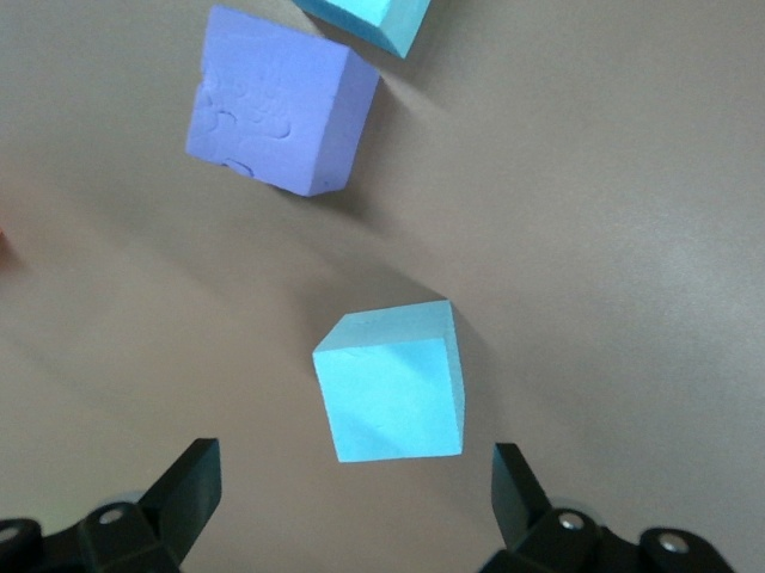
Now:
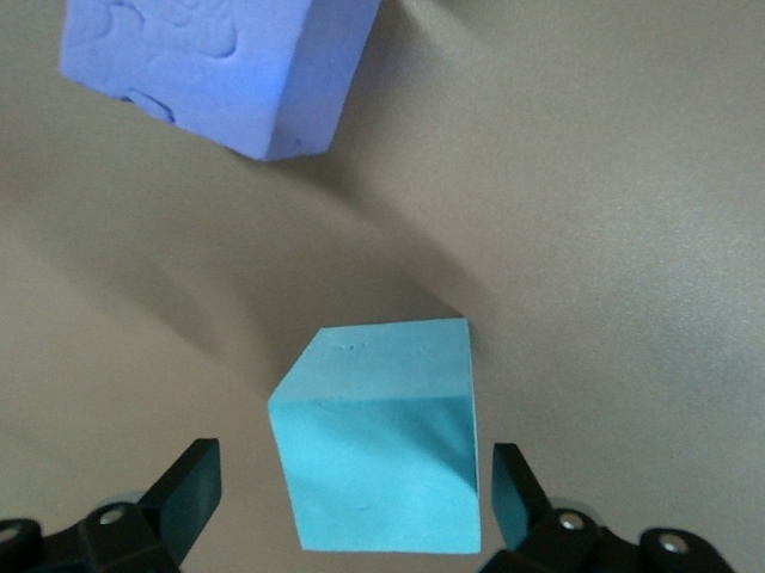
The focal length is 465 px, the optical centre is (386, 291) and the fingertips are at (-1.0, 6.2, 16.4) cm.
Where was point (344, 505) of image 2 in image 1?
[366, 424]
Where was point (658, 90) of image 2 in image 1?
[562, 136]
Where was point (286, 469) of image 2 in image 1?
[326, 401]
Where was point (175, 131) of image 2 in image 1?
[251, 182]
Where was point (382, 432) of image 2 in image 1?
[390, 369]
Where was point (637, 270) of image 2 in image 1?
[568, 257]
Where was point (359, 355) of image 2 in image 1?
[372, 325]
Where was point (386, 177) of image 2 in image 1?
[386, 202]
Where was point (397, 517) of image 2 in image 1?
[403, 430]
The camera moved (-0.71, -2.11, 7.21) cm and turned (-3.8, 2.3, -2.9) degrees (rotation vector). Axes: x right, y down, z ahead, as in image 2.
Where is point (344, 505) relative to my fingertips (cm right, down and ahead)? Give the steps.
Same point in image 1: (366, 424)
Lens distortion: small
Without the rotation = (366, 424) rotated by (3.8, -2.3, 2.9) degrees = (342, 390)
Parallax in y = 390 - 505 = -115 px
Pixels from centre = 390 - 291 = 99 px
Depth = (focal length * move down - pixels from centre * move ahead) / parallax = (465 * (-2.11) - 99 * 7.21) / (-115) = (-981.15 - 713.79) / (-115) = -1694.94 / (-115) = 14.7 cm
Right of the camera = (x - centre x) * depth / focal length = (344 - 386) * 14.7 / 465 = -1.3 cm
Down from the camera = (y - centre y) * depth / focal length = (505 - 291) * 14.7 / 465 = 6.8 cm
From the fingertips = (right, down, depth) - fingertips = (-1.3, 6.8, 14.7) - (-1.0, 6.2, 16.4) = (-0.3, 0.6, -1.7) cm
Between the fingers? yes
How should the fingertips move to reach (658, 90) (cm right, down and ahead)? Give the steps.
Same point in image 1: (562, 136)
Lens distortion: small
Without the rotation = (562, 136) rotated by (3.8, -2.3, 2.9) degrees = (553, 112)
Parallax in x = 553 - 658 = -105 px
Pixels from centre = 553 - 386 = 167 px
Depth = (focal length * move right - pixels from centre * move ahead) / parallax = (465 * (-0.71) - 167 * 7.21) / (-105) = (-330.15 - 1204.07) / (-105) = -1534.22 / (-105) = 14.6 cm
Right of the camera = (x - centre x) * depth / focal length = (658 - 386) * 14.6 / 465 = 8.5 cm
Down from the camera = (y - centre y) * depth / focal length = (90 - 291) * 14.6 / 465 = -6.3 cm
From the fingertips = (right, down, depth) - fingertips = (8.5, -6.3, 14.6) - (-1.0, 6.2, 16.4) = (9.5, -12.5, -1.8) cm
Between the fingers? no
